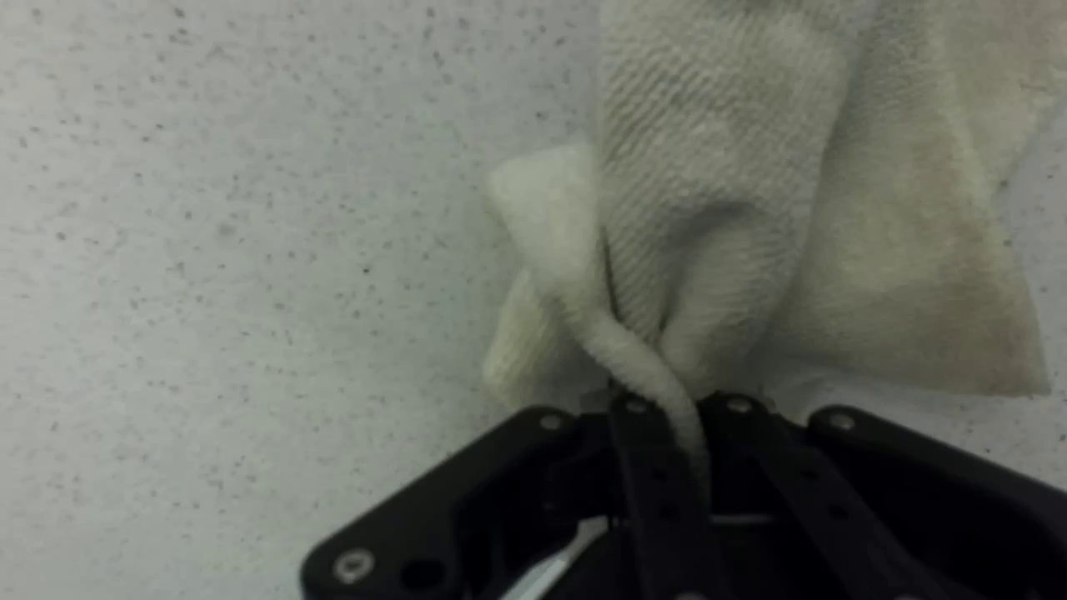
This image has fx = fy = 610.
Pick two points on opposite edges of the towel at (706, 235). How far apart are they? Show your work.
Physical size ≈ 12.2 cm
Edge pixels: (510, 235), (1005, 235)
Size in the image = 1005 - 510 = 495 px
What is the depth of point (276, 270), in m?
0.169
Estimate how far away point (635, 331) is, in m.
0.142
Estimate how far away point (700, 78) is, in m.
0.122
